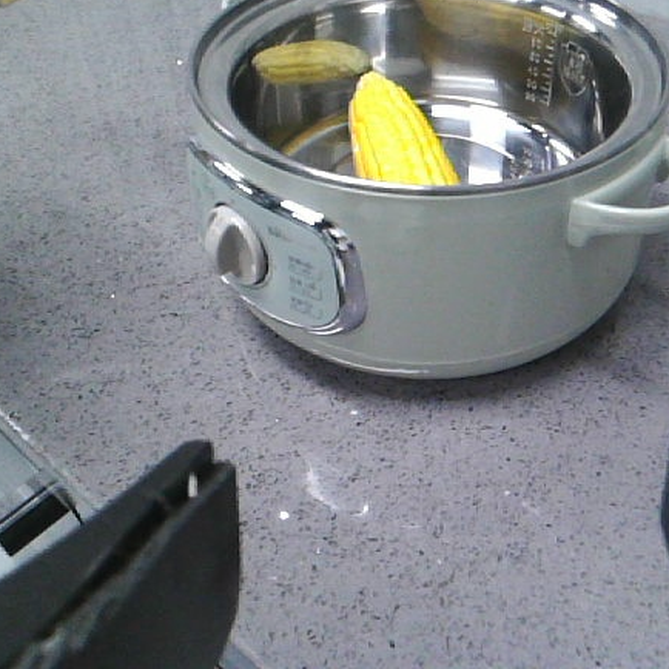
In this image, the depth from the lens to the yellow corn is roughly 410mm.
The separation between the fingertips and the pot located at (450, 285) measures 217mm.
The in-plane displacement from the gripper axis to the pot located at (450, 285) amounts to 4mm right and 47mm down.
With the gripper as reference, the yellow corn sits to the left.
